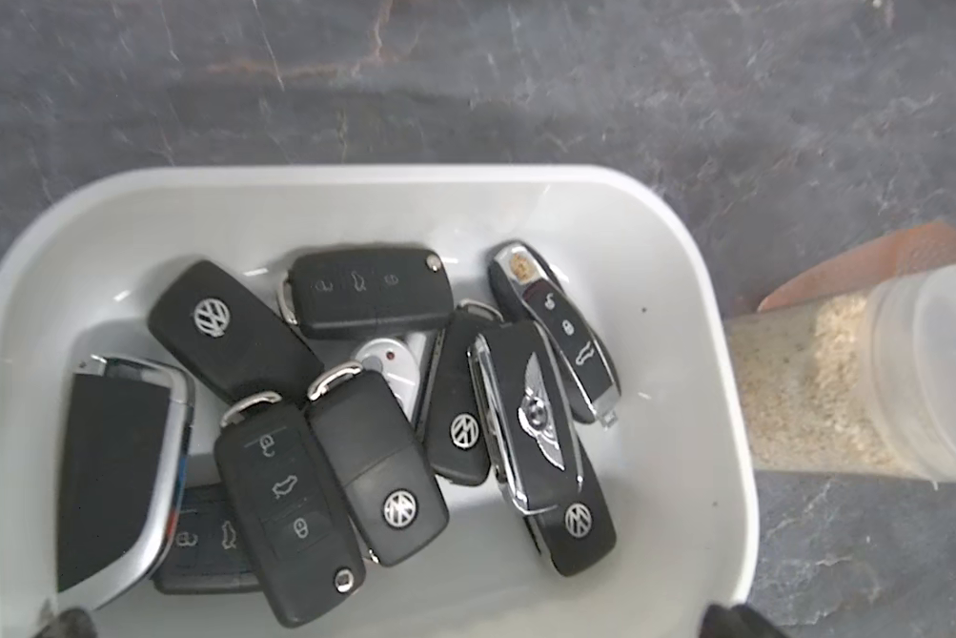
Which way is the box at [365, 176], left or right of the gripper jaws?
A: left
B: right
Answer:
A: left
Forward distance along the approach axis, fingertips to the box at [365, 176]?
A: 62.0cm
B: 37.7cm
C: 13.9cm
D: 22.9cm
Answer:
C: 13.9cm
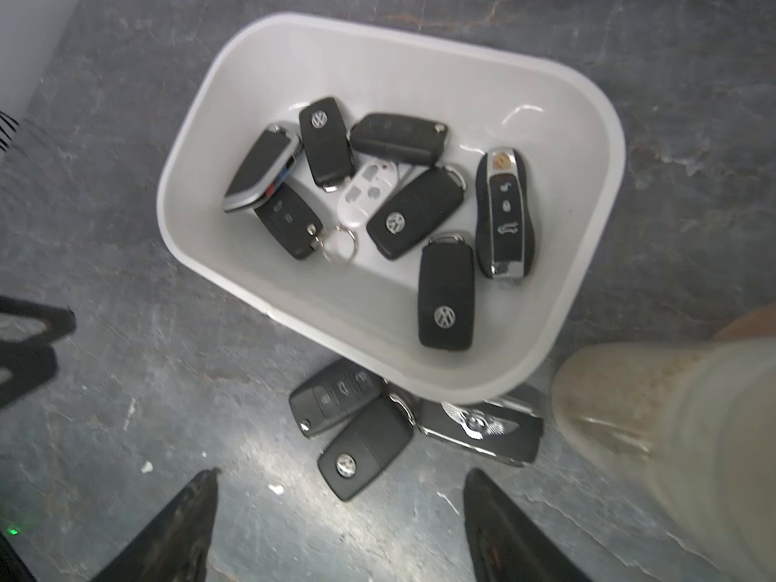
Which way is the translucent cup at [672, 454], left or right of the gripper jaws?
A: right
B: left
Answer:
A: right
